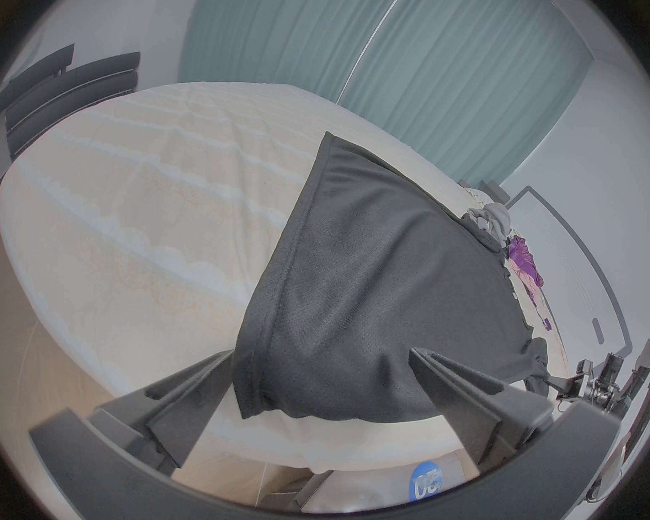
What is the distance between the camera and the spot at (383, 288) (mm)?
150 mm

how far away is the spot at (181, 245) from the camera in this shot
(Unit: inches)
4.0 in

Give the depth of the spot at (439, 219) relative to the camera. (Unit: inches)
11.4 in

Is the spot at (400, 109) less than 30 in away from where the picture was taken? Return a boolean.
false

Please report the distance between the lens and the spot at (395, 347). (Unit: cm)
12.1 cm

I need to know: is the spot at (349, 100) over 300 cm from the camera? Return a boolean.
false

